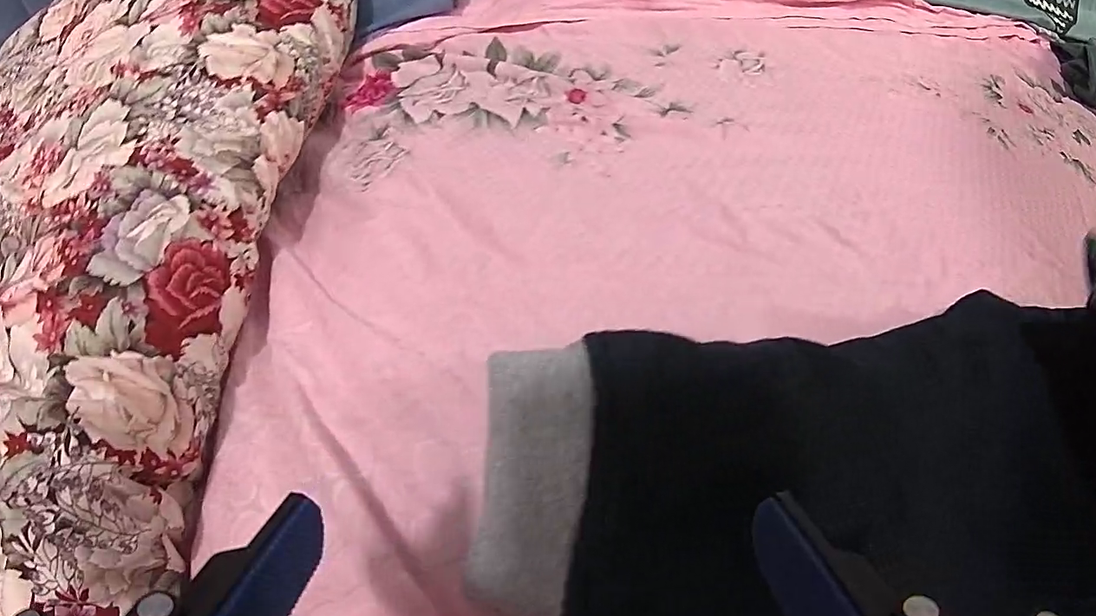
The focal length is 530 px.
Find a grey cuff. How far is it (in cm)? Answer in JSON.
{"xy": [541, 392], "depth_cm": 18.2}
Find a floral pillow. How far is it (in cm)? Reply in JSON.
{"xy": [88, 219], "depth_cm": 21.8}
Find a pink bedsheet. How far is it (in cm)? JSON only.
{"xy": [690, 153], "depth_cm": 32.4}
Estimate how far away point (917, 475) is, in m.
0.174
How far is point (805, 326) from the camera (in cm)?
24.3
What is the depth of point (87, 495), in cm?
16.5
